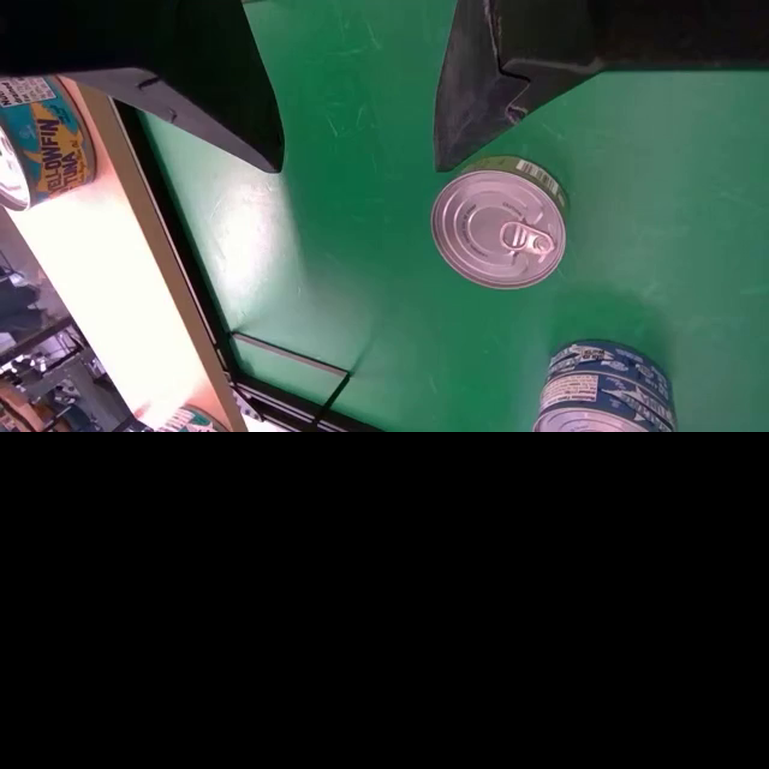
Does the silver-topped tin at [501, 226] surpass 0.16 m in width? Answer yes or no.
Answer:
No.
